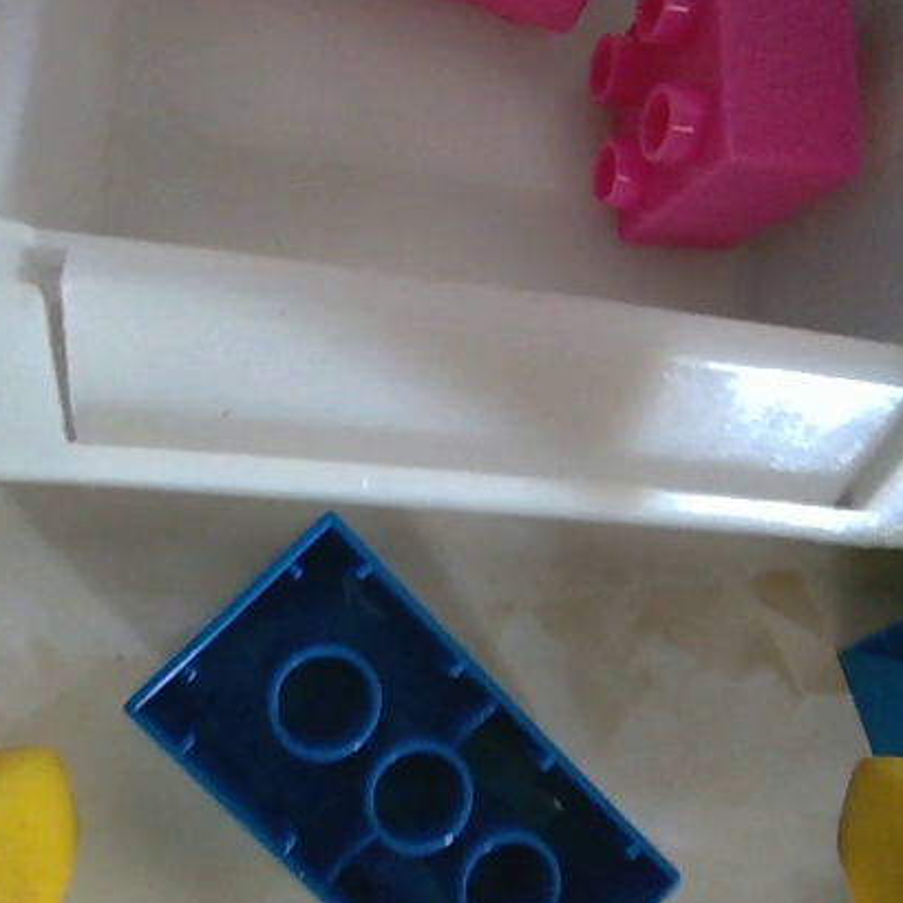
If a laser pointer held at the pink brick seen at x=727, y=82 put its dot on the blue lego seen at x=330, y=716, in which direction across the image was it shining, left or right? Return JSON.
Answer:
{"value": "left"}
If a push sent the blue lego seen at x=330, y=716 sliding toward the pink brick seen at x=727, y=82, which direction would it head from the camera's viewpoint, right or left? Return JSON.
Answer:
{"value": "right"}
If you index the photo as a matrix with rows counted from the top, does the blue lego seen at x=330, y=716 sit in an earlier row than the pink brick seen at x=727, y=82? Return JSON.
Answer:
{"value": "no"}
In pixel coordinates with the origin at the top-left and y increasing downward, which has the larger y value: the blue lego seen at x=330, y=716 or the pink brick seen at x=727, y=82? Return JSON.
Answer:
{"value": "the blue lego"}
